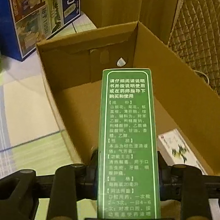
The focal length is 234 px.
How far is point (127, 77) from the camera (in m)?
0.138
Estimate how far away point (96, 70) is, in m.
0.488
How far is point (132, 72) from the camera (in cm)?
14.0
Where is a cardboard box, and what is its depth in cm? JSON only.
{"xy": [177, 75], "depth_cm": 40.0}
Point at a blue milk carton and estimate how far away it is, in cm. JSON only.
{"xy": [36, 0], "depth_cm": 49.9}
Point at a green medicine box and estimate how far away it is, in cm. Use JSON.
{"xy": [127, 141], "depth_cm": 11.6}
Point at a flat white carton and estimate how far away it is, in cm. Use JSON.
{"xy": [175, 150], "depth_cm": 37.3}
